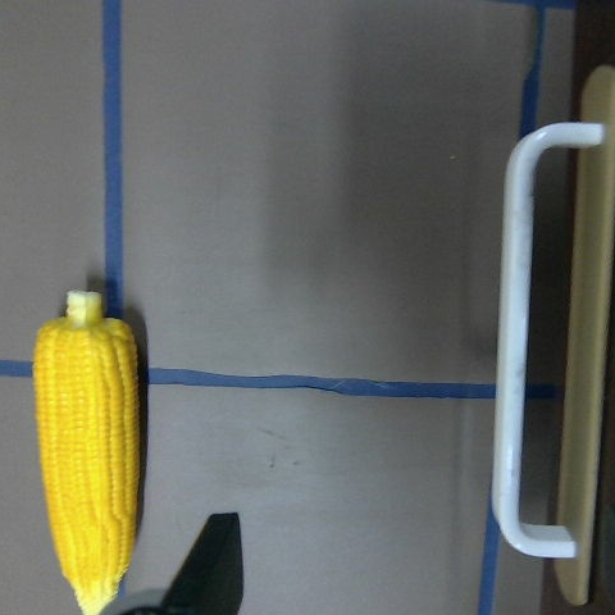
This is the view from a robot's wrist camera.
Aligning the TCP with the white handle requires a shift to the right.
The gripper, to aim squarely at the white handle, must move in the image down.
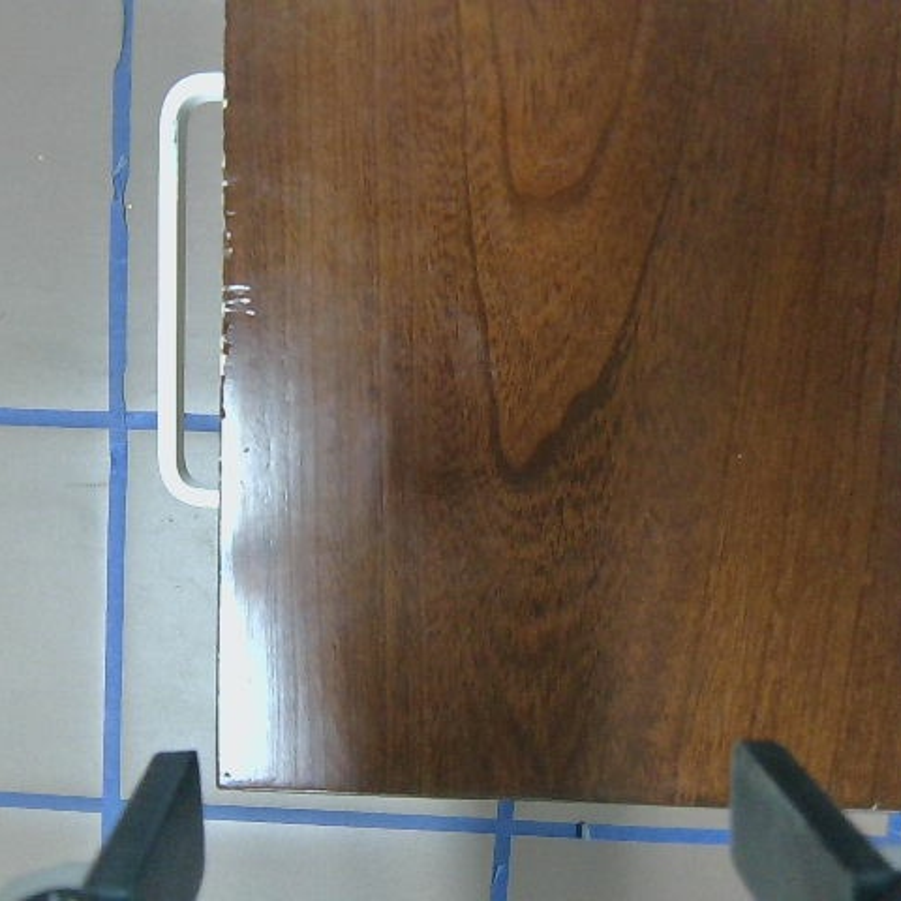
Aligning the TCP with the handle requires a shift to the left.
The gripper, to aim squarely at the handle, must move in the image up.
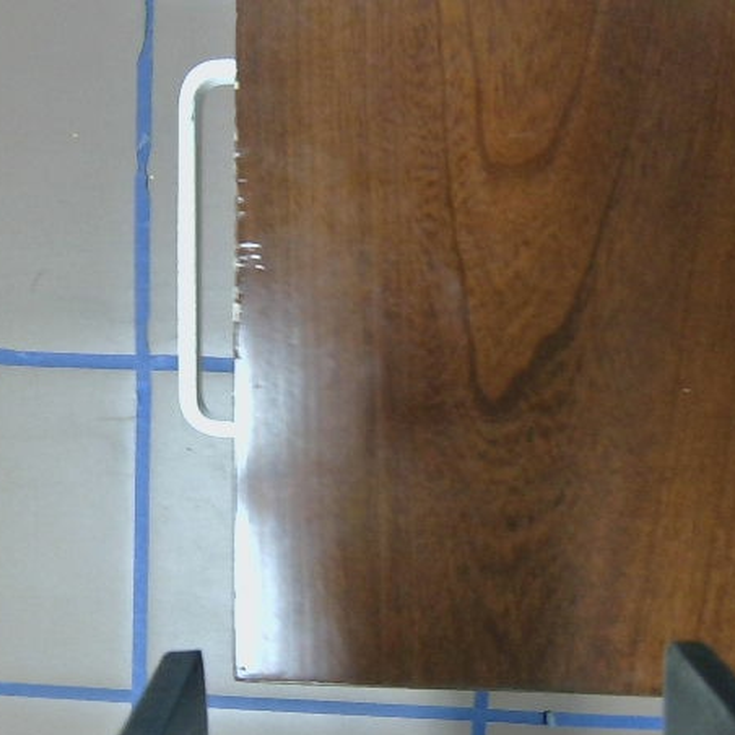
Aligning the TCP with the handle requires a shift to the left.
The gripper, to aim squarely at the handle, must move in the image up.
